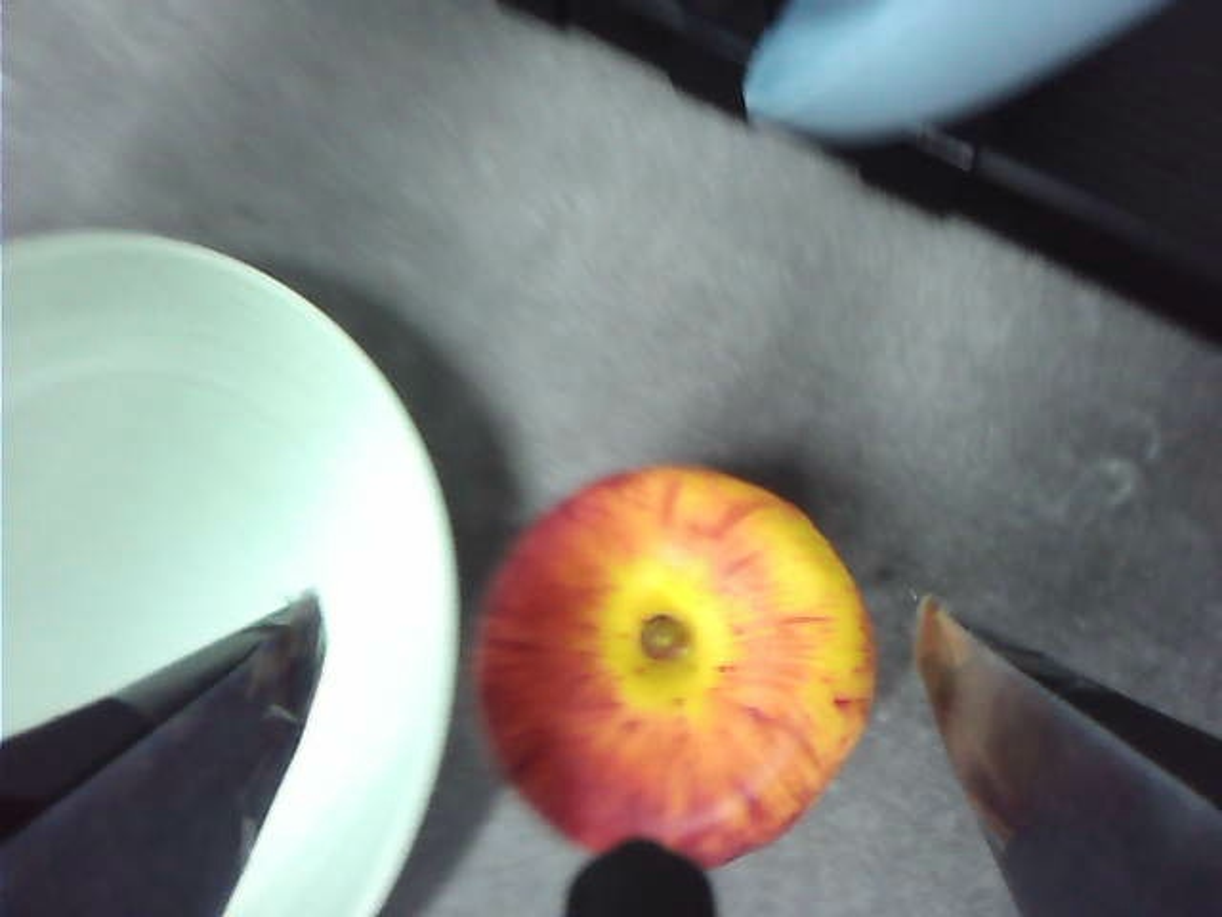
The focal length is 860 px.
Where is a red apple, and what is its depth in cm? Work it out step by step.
Location: (676, 658)
Edges: (481, 636), (871, 690)
Size in the image = sqrt((871 - 481)^2 + (690 - 636)^2) = 394 px
Real size: about 6.5 cm
Depth = focal length * real size / size in the image = 860 * 6.5 / 394 = 14.2 cm
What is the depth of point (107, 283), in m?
0.225
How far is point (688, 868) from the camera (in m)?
0.136
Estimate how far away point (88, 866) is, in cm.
8.1
